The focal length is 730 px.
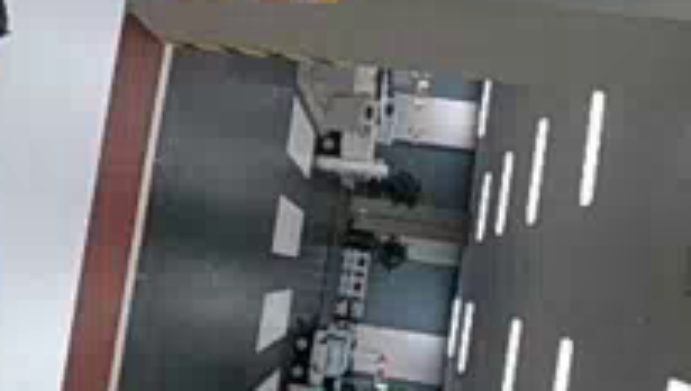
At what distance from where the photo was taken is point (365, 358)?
1407.5cm

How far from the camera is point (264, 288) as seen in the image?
671.9cm

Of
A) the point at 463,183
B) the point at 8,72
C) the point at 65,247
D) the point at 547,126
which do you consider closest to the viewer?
the point at 8,72

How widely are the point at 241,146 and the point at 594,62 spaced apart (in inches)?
115.94

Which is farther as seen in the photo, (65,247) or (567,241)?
(567,241)

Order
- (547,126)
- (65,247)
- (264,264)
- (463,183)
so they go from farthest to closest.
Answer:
(463,183) > (547,126) > (264,264) > (65,247)

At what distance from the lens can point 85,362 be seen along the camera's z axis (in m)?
2.84

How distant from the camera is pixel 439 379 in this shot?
14.00 meters

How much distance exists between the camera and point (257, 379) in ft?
22.62

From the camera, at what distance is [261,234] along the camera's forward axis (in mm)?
6267

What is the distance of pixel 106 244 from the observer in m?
2.88

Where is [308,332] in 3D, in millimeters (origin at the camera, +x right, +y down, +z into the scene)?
(-556, 1986, 10568)

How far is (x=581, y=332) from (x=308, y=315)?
200.76 inches

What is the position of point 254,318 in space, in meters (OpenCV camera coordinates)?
(-0.812, 1.087, 6.393)

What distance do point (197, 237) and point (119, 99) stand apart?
1553mm

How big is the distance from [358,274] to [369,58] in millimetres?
11652

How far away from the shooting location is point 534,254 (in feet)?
27.93

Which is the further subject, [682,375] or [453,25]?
[682,375]

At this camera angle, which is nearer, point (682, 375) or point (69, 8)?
point (69, 8)

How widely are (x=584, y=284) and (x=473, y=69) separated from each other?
3986 millimetres

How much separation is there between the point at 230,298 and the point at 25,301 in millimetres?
4909

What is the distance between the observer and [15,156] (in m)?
0.49

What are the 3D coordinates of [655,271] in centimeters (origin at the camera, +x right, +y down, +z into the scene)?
(192.6, 47.8, 468.2)
